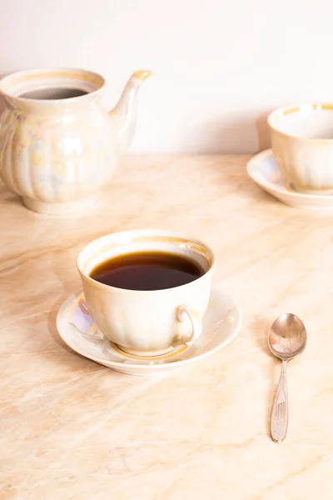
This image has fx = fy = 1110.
Input: Which is the far one, the spot at (x=4, y=151) or the silver teaspoon located at (x=285, y=349)?
Output: The spot at (x=4, y=151).
Input: From this vantage point, how far off is the white saucer located at (x=136, y=365)?
Output: About 805 millimeters.
Input: The teapot spout located at (x=127, y=111) — depth?
Output: About 1123 millimeters.
Input: How far from the camera would you say the white ceramic teacup located at (x=146, y=307) is?
Output: About 797 millimeters.
Input: camera to the spoon handle located at (x=280, y=408) distance pls
Output: About 785 millimeters.
Input: how far past the spot at (x=131, y=428) is the spot at (x=275, y=282), depth-wise
Output: About 170 millimeters.
Input: For this image, determine the depth of the spot at (x=192, y=207).
Output: About 1110 millimeters.
